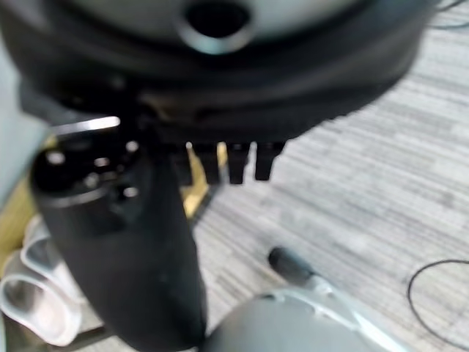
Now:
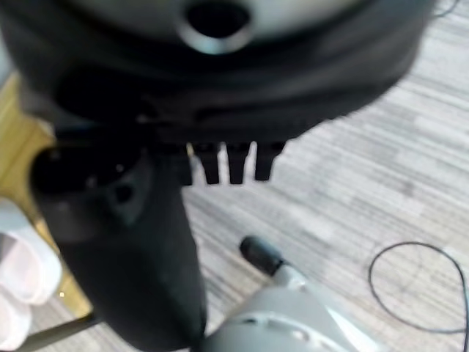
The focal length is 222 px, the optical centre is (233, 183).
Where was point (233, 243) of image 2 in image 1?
[261, 254]
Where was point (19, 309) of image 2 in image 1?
[72, 307]
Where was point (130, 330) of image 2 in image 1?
on the gripper
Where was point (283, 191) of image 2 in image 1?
[312, 202]
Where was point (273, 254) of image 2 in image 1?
[303, 266]
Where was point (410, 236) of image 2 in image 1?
[451, 249]
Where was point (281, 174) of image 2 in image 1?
[309, 186]
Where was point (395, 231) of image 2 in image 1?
[435, 244]
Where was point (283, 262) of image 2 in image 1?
[314, 274]
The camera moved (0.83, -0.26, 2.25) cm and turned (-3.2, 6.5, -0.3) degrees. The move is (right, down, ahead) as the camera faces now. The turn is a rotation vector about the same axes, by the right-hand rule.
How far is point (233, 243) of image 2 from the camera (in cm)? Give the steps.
Match in image 1: (261, 254)
Lens distortion: small
Corrected for the turn = (261, 254) rotated by (3.2, -6.5, 0.3) degrees = (235, 240)
Shift in y = 240 − 243 = -3 px, too small to triangulate
Depth ≈ 56.0 cm
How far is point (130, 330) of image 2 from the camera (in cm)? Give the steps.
Match in image 1: it moves with the camera, so can't triangulate
Depth ≈ 9.6 cm
